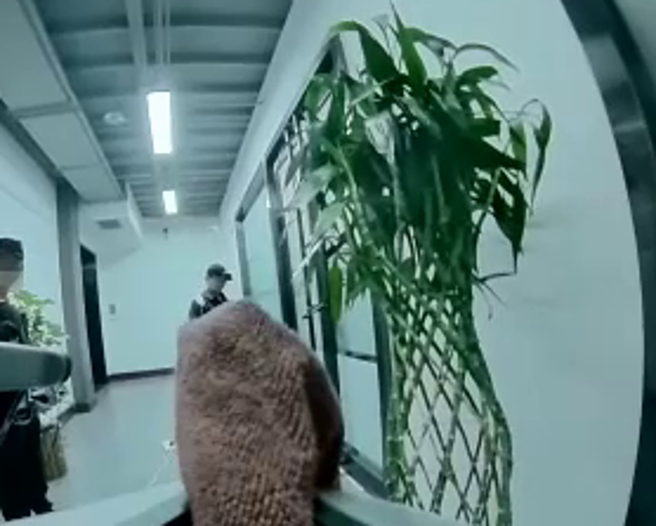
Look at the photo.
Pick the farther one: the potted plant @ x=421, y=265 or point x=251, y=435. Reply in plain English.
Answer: Between the potted plant @ x=421, y=265 and point x=251, y=435, the more distant from the lens is the potted plant @ x=421, y=265.
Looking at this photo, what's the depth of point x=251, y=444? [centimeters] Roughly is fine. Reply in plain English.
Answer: From the viewpoint of this photo, point x=251, y=444 is 7 centimeters away.
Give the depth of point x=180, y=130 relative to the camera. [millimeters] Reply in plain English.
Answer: Point x=180, y=130 has a depth from the camera of 3758 millimeters.
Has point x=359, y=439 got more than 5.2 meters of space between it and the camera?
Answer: no
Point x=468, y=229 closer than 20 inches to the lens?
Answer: no
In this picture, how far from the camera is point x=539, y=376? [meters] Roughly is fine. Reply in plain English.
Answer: The distance between the lens and point x=539, y=376 is 0.89 meters.
